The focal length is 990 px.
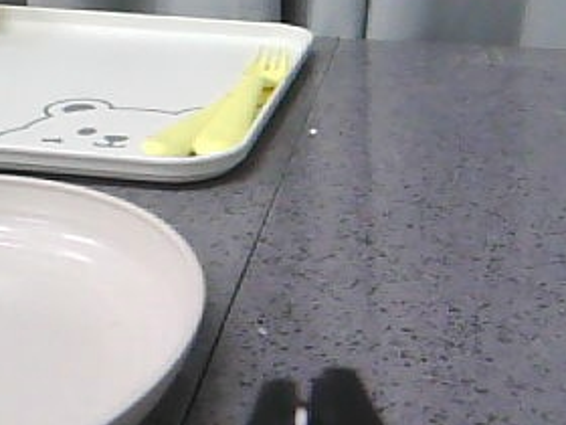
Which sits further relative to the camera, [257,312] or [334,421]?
[257,312]

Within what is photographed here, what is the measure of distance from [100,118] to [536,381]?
29.1 centimetres

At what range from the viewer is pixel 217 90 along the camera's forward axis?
56.4 cm

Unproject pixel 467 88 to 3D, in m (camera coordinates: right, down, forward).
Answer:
(0.110, -0.074, 0.588)

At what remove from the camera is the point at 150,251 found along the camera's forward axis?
0.334 metres

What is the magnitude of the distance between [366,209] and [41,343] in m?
0.159

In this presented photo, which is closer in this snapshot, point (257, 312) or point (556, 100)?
point (257, 312)

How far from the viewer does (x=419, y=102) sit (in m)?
0.562

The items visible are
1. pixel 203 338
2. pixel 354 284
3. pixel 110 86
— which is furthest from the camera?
pixel 110 86

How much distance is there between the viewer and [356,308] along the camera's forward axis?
1.122ft

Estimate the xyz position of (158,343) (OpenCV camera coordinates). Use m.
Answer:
(-0.037, 0.038, 0.297)

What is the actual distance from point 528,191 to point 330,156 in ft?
0.314

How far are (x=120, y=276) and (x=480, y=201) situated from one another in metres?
0.170

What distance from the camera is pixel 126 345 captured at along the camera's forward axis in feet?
1.011

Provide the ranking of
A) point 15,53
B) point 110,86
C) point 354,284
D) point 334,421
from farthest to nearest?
point 15,53, point 110,86, point 354,284, point 334,421

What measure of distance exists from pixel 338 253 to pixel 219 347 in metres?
0.079

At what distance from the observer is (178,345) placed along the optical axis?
0.266 m

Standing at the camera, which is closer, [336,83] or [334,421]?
[334,421]

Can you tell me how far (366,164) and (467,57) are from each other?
213 mm

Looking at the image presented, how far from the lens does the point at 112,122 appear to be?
0.510 metres

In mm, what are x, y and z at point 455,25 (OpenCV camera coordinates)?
(123, -133, 704)

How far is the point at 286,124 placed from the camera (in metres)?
0.521

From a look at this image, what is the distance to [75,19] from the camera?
0.686m
